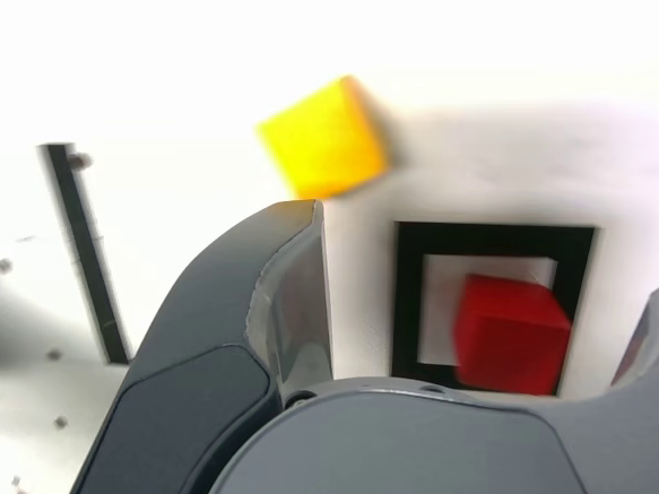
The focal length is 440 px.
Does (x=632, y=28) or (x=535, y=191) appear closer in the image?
(x=632, y=28)

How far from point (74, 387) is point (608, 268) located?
0.34 metres

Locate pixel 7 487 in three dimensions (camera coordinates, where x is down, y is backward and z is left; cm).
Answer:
(20.9, -37.3, 28.0)

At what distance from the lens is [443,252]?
22.8 centimetres

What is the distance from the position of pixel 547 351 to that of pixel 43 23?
0.927 feet

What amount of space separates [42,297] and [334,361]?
0.629ft

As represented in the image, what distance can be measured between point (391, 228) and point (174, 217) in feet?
0.39

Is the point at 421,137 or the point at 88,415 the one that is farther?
the point at 88,415

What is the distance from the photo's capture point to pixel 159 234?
0.25m

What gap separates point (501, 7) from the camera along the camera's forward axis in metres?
0.18

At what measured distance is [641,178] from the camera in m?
0.20

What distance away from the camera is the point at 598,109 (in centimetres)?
19.1

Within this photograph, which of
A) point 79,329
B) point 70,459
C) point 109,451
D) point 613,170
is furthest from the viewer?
point 70,459

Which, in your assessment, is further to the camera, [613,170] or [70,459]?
[70,459]

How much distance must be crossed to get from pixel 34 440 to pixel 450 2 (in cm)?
41.3

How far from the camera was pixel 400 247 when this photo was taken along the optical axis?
0.23 meters

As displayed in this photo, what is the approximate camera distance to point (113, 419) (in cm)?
6.5

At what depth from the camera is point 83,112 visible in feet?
0.73

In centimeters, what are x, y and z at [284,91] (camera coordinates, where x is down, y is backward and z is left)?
(-7.3, -20.5, 2.1)

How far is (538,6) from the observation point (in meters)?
0.18

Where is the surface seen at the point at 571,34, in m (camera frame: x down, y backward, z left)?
(-0.087, -0.181, -0.099)

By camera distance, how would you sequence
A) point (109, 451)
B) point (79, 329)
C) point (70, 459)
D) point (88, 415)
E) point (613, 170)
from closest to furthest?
point (109, 451)
point (613, 170)
point (79, 329)
point (88, 415)
point (70, 459)

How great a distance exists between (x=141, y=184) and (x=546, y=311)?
0.700 feet
